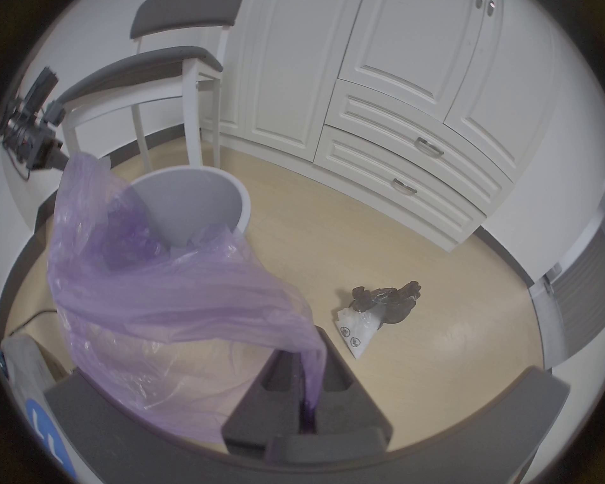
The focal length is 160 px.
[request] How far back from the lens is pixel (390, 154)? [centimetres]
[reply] Looks like 53.2 centimetres.
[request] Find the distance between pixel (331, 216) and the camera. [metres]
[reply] 0.614 metres from the camera.
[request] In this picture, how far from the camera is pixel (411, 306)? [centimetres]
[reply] 23.7 centimetres from the camera.
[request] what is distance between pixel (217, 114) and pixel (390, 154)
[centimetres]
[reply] Somewhere around 67.2 centimetres.
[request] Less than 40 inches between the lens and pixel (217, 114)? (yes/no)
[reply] yes
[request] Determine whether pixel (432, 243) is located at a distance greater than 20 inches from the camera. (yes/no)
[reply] yes
